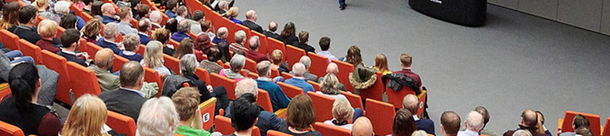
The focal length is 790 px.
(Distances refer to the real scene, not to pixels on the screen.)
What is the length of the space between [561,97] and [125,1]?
5497mm

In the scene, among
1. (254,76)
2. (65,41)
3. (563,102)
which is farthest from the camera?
(563,102)

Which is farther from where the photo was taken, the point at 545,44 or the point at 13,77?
the point at 545,44

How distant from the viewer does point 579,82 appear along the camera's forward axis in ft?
30.3

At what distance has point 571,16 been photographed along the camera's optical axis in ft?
39.6

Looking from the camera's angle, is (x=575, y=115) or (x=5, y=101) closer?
(x=5, y=101)

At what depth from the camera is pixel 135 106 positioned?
456cm

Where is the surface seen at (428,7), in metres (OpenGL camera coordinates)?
(1.93, 0.96, -12.38)

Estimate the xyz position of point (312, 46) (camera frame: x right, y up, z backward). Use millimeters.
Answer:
(89, 282, -10243)

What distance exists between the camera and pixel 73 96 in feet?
18.5

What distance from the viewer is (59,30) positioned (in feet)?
21.5

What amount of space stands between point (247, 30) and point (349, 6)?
162 inches

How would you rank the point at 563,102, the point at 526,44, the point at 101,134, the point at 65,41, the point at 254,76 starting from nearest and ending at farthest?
the point at 101,134, the point at 65,41, the point at 254,76, the point at 563,102, the point at 526,44

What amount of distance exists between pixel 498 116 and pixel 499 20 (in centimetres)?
459

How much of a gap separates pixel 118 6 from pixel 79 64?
4.17 meters

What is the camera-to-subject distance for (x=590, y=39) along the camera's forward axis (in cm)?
1131

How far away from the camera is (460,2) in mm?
11717

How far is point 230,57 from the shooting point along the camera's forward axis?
7.81 metres

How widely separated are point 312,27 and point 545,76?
3.77 meters

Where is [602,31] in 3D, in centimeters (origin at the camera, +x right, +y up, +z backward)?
(434, 54, -1158)

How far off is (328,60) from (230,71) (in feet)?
5.92

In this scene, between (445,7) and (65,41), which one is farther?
(445,7)

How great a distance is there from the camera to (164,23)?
9355 millimetres
